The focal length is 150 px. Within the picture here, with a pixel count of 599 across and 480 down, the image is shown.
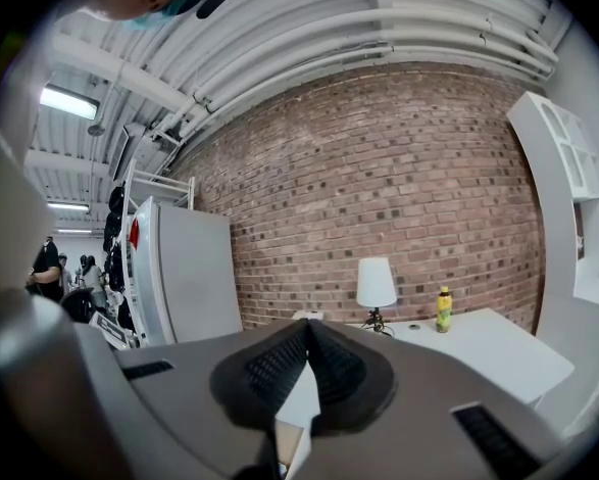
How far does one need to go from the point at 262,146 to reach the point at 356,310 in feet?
4.25

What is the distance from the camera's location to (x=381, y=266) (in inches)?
20.44

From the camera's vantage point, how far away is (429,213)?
25.12 inches

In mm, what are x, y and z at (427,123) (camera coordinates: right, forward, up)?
(757, 617, 721)

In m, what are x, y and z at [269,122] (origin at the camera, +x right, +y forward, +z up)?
(-0.251, 1.059, 0.945)

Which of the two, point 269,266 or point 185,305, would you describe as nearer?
point 185,305

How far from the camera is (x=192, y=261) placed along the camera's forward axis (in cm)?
77.0

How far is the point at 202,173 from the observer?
4.493ft

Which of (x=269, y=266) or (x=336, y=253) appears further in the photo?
(x=269, y=266)

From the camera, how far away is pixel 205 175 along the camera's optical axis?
1.34 meters

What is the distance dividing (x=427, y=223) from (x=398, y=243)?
0.19 m

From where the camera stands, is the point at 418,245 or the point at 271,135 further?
the point at 271,135

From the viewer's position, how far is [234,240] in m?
1.14

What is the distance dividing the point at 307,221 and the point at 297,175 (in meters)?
0.31

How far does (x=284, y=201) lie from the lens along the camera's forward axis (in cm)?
96.9

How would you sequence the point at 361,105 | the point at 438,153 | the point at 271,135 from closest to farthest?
the point at 438,153 → the point at 361,105 → the point at 271,135

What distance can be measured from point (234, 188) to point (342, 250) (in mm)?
954

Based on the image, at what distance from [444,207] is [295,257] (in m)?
0.89

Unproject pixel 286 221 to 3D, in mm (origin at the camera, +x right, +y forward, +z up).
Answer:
(-84, 959, 118)

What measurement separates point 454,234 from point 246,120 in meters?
1.78

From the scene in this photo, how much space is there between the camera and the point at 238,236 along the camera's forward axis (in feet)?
3.69

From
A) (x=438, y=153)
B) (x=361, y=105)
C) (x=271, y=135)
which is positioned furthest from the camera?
(x=271, y=135)

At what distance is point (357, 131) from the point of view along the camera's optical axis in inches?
31.15
